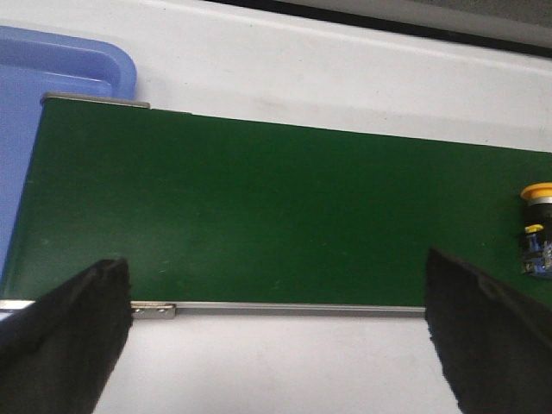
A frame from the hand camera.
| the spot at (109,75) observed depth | 39.8 centimetres |
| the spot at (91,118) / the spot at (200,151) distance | 8.3 centimetres |
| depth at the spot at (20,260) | 27.0 centimetres |
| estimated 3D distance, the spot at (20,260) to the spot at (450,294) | 26.9 centimetres |
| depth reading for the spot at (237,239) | 30.8 centimetres |
